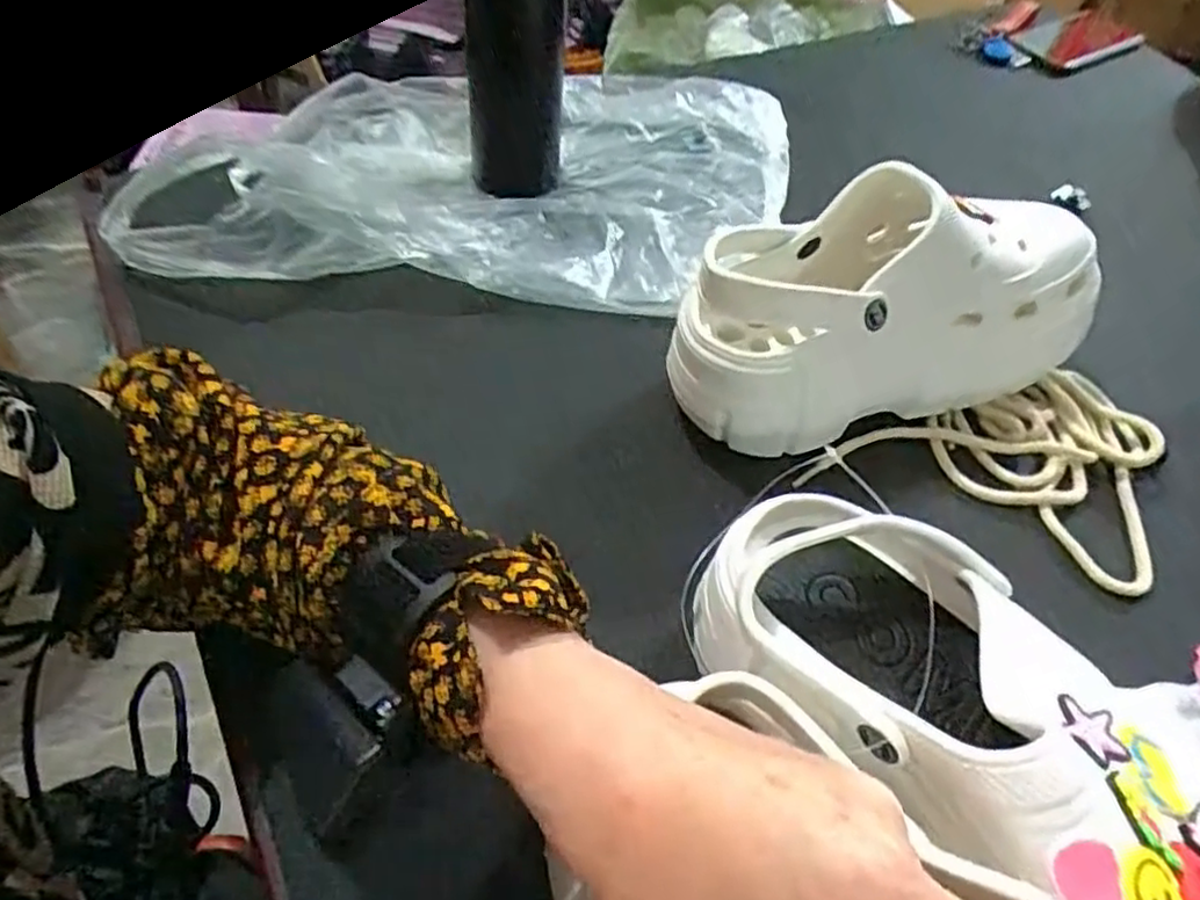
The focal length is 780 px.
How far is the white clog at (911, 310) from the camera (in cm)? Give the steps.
Endpoints: (665, 364), (1097, 244)
Physical size ≈ 24.5 cm
Size in the image = √((1097 − 665)² + (364 − 244)²) = 448 px
Distance from the camera = focal length × physical size / size in the image = 780 × 24.5 / 448 = 42.7 cm
